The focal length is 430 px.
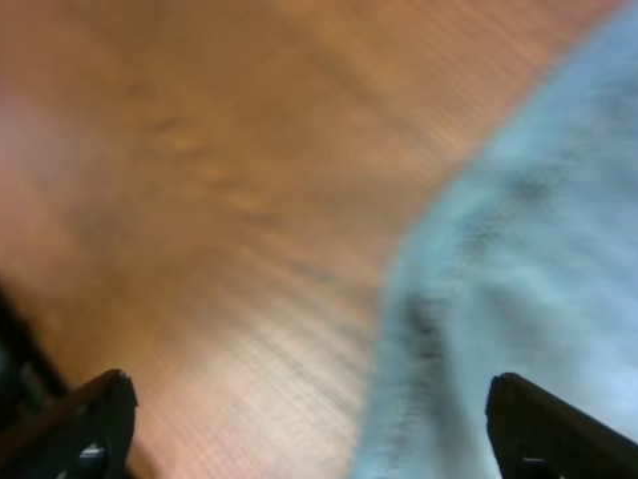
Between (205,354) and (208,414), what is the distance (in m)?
0.038

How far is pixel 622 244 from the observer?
0.195 metres

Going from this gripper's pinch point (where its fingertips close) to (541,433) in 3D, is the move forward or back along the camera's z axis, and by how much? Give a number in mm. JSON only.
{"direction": "back", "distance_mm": 20}

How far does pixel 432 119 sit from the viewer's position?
0.725 ft

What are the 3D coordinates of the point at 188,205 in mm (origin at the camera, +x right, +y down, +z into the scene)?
(-83, -22, 272)

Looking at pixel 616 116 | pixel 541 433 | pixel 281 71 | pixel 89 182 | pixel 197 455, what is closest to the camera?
pixel 541 433

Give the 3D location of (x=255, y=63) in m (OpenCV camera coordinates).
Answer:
(-0.037, -0.104, 0.253)

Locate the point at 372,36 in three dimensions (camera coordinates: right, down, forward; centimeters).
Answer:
(2.9, -10.8, 23.0)

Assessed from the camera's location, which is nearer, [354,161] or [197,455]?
[354,161]

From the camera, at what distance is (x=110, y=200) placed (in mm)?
293

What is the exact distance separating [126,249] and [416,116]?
0.205 metres

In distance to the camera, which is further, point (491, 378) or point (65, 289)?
point (65, 289)

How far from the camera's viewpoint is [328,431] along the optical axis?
244 mm

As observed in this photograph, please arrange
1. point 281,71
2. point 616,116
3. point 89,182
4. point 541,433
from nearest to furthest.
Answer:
1. point 541,433
2. point 616,116
3. point 281,71
4. point 89,182

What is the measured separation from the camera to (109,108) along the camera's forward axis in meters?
0.292

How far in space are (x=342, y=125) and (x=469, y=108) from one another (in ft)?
0.217

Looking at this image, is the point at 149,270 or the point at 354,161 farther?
the point at 149,270

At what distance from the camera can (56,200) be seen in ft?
1.020

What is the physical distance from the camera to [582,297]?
7.89 inches

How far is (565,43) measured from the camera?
0.200 metres

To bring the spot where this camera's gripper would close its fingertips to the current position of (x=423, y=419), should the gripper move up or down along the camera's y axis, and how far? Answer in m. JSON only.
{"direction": "down", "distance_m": 0.059}

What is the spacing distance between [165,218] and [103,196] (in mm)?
56

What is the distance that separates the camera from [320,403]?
24.6 centimetres

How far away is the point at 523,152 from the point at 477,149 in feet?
0.067

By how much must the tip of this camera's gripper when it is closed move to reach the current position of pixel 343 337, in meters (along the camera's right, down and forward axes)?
(0.016, 0.020, 0.145)

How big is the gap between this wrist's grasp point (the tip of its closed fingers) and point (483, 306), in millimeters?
146

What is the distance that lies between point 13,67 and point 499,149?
0.351 metres
